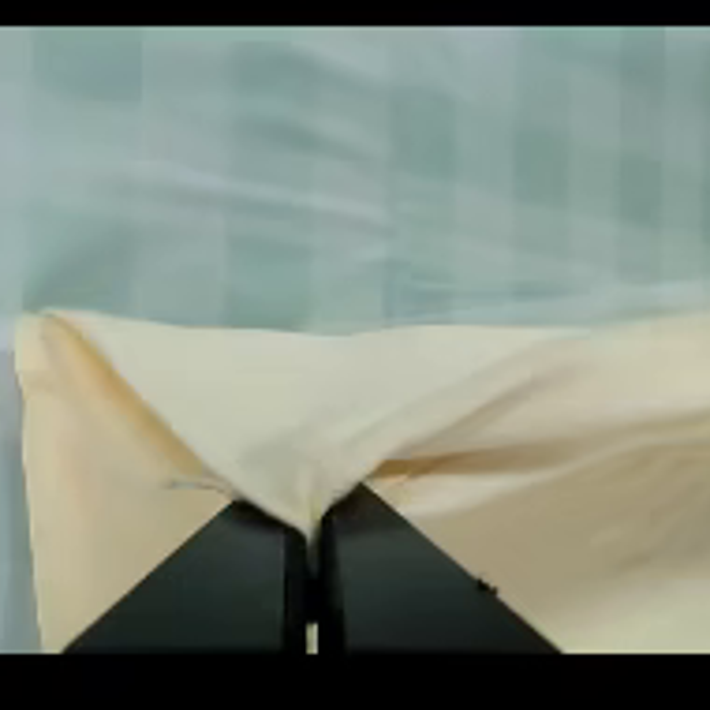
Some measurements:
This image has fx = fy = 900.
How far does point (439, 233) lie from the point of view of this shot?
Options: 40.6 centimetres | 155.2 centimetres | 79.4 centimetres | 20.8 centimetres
40.6 centimetres
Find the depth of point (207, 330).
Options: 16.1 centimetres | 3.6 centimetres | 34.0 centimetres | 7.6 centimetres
34.0 centimetres
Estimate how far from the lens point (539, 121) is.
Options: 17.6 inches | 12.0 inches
17.6 inches
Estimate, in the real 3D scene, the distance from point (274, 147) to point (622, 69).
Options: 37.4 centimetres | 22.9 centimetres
22.9 centimetres
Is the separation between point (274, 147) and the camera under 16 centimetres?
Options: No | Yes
No
